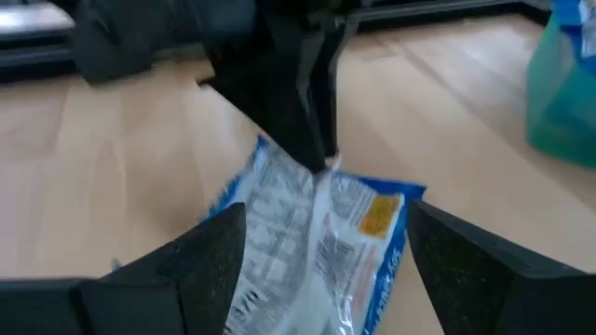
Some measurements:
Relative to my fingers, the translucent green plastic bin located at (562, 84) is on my right.
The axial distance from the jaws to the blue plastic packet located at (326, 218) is 2.3 inches.
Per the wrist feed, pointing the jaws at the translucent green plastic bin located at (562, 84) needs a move up.
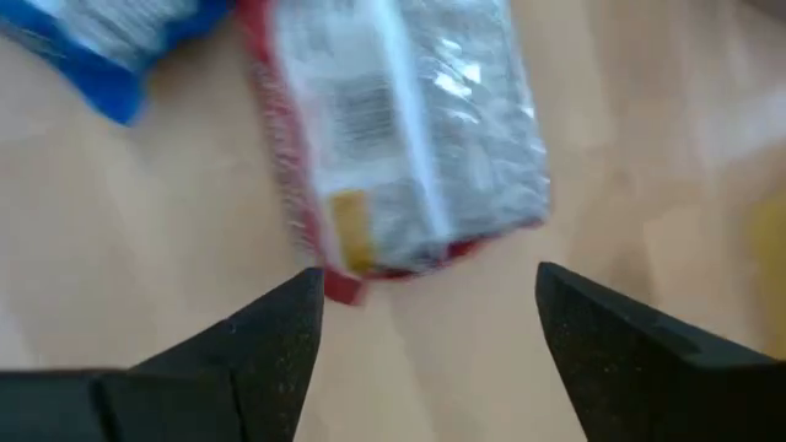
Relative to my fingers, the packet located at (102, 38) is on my left.
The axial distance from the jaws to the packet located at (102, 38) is 1.9 inches.
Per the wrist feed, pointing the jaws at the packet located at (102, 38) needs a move up.
